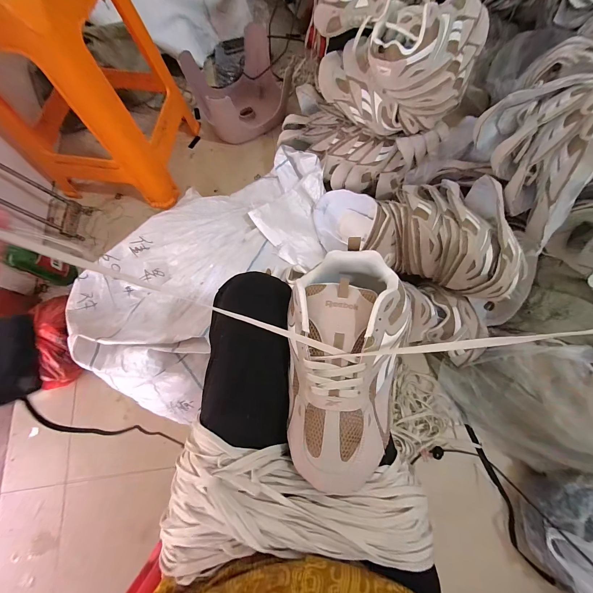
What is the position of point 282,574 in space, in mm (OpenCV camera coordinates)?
(-13, 247, 238)

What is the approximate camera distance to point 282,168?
0.830 m

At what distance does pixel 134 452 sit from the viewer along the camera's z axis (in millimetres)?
670

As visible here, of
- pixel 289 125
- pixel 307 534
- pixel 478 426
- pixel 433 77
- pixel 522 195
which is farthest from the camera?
pixel 289 125

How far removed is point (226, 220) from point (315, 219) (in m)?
0.263

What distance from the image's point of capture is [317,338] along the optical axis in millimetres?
303

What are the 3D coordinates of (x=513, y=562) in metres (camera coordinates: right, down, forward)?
(0.462, 0.568, 0.573)

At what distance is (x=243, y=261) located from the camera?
0.706 metres

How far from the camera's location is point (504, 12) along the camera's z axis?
1.021 m

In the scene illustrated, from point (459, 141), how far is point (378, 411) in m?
0.759

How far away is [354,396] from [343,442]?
0.154ft

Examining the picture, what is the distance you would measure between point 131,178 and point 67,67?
0.247 m

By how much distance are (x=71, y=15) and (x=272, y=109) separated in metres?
0.627

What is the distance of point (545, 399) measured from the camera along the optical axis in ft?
1.835

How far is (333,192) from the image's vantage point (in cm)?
76.5

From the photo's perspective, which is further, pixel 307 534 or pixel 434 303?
pixel 434 303

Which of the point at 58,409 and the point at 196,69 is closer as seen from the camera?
the point at 58,409

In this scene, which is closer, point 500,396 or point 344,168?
point 500,396

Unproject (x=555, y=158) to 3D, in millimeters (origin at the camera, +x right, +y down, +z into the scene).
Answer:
(503, -269, 522)

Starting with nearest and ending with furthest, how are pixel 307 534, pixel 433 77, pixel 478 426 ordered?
pixel 307 534 → pixel 433 77 → pixel 478 426

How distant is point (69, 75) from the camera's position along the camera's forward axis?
52.6cm

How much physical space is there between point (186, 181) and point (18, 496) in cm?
90.5

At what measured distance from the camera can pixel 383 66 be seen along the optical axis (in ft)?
1.690
